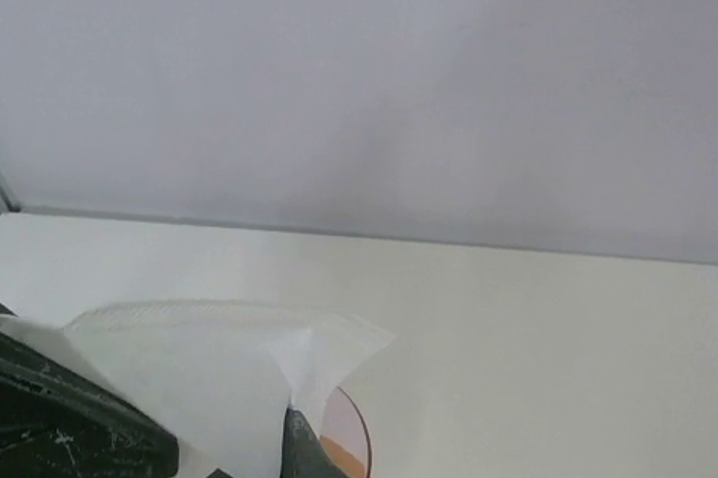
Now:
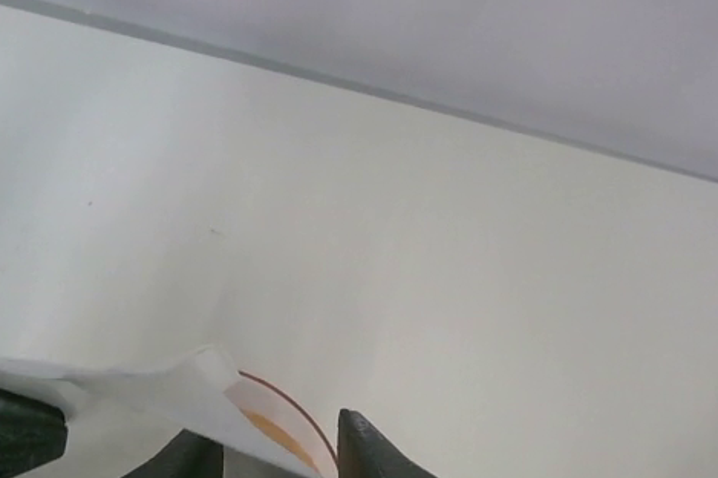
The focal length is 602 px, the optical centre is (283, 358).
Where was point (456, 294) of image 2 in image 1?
[488, 374]
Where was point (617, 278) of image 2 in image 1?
[632, 345]
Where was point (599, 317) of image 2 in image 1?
[621, 378]
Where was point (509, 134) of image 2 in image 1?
[514, 251]
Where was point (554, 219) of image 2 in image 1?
[566, 308]
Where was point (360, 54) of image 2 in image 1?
[384, 212]
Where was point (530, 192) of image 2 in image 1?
[540, 290]
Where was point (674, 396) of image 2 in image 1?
[709, 435]
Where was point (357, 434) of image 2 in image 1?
on the gripper
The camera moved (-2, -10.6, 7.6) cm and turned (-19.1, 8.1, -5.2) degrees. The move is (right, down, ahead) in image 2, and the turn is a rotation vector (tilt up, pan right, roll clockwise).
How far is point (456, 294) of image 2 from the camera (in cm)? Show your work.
Same point in image 1: (488, 374)
Lens distortion: small
Corrected for the turn = (488, 374) rotated by (19.1, -8.1, 5.2) degrees = (410, 186)
Shift in y = 186 - 294 = -108 px
Pixels from centre = 186 - 358 = -172 px
Depth = (focal length * move down - pixels from centre * move ahead) / shift = (602 * (-10.6) - (-172) * 7.6) / (-108) = (-6381.2 - (-1307.2)) / (-108) = -5074 / (-108) = 47.0 cm
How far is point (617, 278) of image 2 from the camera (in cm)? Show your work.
Same point in image 1: (632, 345)
Lens distortion: small
Corrected for the turn = (632, 345) rotated by (19.1, -8.1, 5.2) degrees = (550, 172)
Shift in y = 172 - 278 = -106 px
Pixels from centre = 172 - 358 = -186 px
Depth = (focal length * move down - pixels from centre * move ahead) / shift = (602 * (-10.6) - (-186) * 7.6) / (-106) = (-6381.2 - (-1413.6)) / (-106) = -4967.6 / (-106) = 46.9 cm
